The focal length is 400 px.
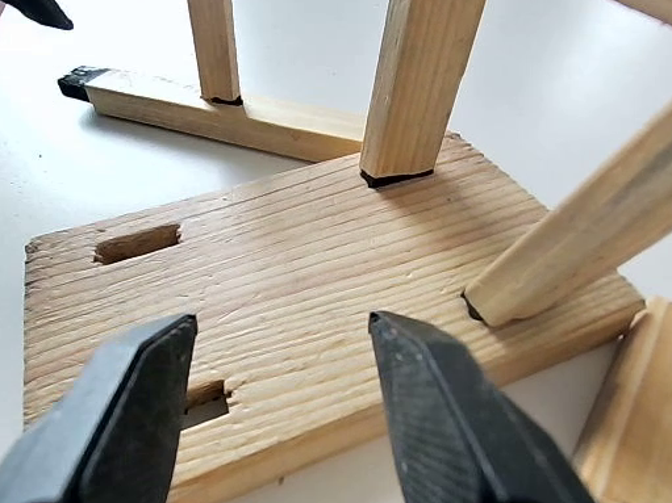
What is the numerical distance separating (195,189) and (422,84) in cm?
13.8

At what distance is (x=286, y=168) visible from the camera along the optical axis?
258mm

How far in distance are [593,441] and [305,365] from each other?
0.323 feet

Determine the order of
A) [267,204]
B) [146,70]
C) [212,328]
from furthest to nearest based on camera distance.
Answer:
[146,70] → [267,204] → [212,328]

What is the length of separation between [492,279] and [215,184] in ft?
0.560

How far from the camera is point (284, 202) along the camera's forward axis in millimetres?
197

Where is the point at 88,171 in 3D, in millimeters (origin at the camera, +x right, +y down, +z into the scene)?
(-160, -52, 253)

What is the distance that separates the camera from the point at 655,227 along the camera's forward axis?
11.1cm

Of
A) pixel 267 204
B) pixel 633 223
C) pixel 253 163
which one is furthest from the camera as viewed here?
pixel 253 163

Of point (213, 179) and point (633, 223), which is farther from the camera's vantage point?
point (213, 179)

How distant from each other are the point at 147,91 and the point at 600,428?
314mm

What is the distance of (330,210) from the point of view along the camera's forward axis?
0.195 meters

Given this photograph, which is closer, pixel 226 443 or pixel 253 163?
pixel 226 443

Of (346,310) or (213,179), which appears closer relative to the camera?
(346,310)

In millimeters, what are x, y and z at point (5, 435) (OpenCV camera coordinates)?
(-128, 71, 137)

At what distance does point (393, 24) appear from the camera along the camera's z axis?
0.179m

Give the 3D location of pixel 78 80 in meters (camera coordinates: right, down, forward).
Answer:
(-0.188, -0.124, 0.292)

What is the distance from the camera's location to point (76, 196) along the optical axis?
23.6cm

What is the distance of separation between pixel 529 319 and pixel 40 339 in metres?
0.185

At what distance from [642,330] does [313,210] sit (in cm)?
14.1

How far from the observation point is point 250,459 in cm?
11.6

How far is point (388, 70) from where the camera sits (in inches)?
7.36

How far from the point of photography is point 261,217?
0.623 ft
